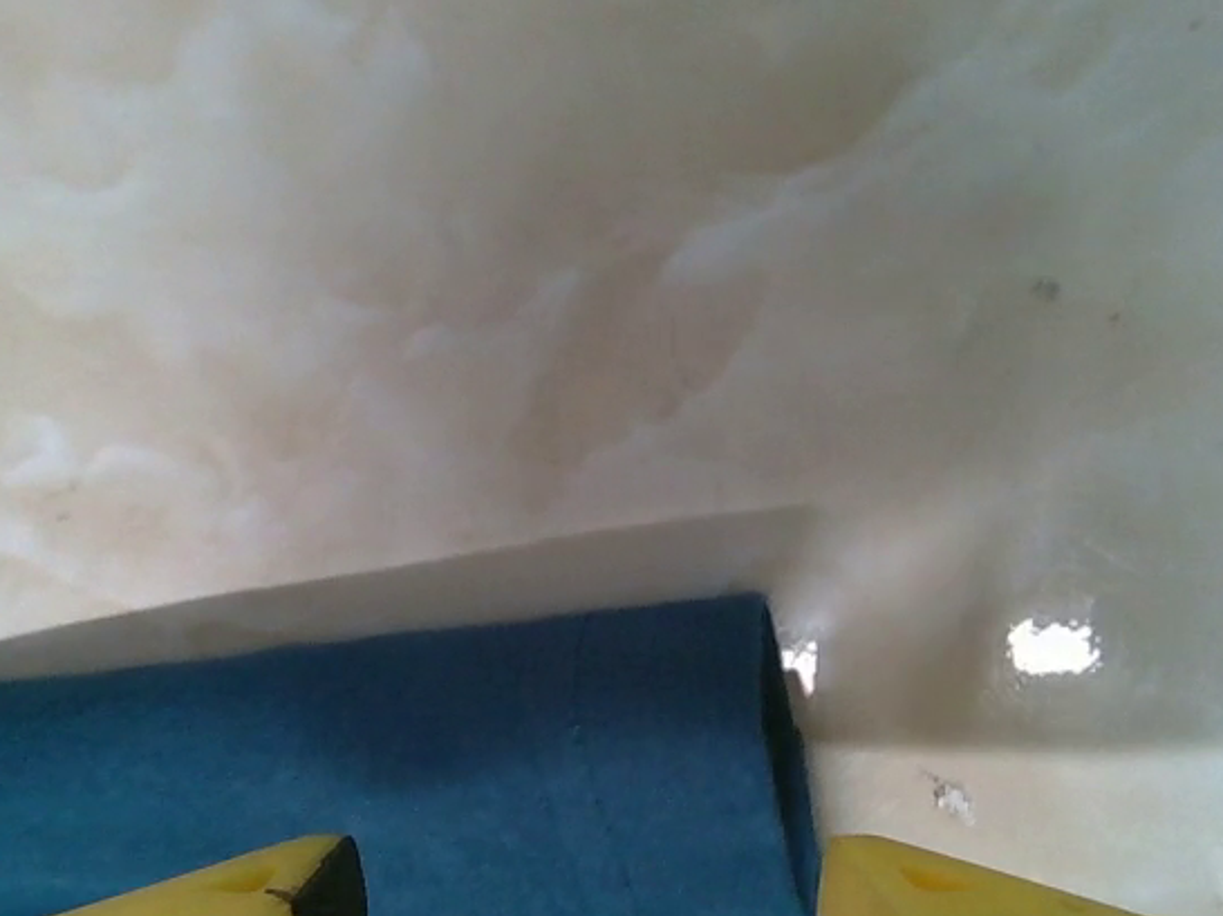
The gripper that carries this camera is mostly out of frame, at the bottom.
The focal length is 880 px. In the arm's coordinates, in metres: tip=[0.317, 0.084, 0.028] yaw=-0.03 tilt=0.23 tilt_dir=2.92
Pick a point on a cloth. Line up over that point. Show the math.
Cloth: at (572, 796)
Going straight down, the gripper lands at: (616, 795)
Gap right in the picture ≈ -0.005 m
Gap up in the picture ≈ -0.001 m
Picture right, in the arm's axes = (cos(yaw), sin(yaw)) = (cos(-0.03), sin(-0.03)) = (1.000, -0.030)
Picture up, in the arm's axes = (-sin(yaw), cos(yaw)) = (0.030, 1.000)
Move = gap right × picture right + gap up × picture up = -0.005 × (1.000, -0.030) + (-0.001) × (0.030, 1.000) = (-0.005, -0.001) m
Goal = tip + move = (0.317, 0.084) + (-0.005, -0.001) = (0.312, 0.083) m
Distance to move = √((-0.005)² + (-0.001)²) = 0.005 m
Lined up before the move (within 0.02 m)? 0.005 < 0.02, so yes
